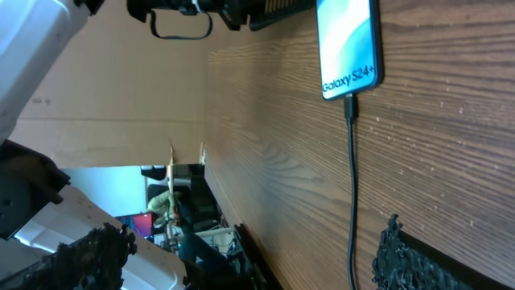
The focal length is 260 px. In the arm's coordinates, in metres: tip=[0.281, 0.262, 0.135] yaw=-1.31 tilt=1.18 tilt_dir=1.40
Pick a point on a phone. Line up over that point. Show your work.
Phone: pixel (348, 17)
Where the gripper would land: (481, 200)
Error right in the image: about -0.103 m
Error up in the image: about 0.149 m
Image right, in the arm's axes = (cos(yaw), sin(yaw)) = (cos(-1.31), sin(-1.31)) = (0.258, -0.966)
Image up, in the arm's axes = (-sin(yaw), cos(yaw)) = (0.966, 0.258)
Move = error right * image right + error up * image up = -0.103 * (0.258, -0.966) + 0.149 * (0.966, 0.258) = (0.117, 0.138) m
New position = tip + move = (0.281, 0.262) + (0.117, 0.138) = (0.398, 0.400) m
Length of the move = sqrt(0.117^2 + 0.138^2) = 0.181 m
Lined up already (within 0.02 m)? 0.181 >= 0.02, so no
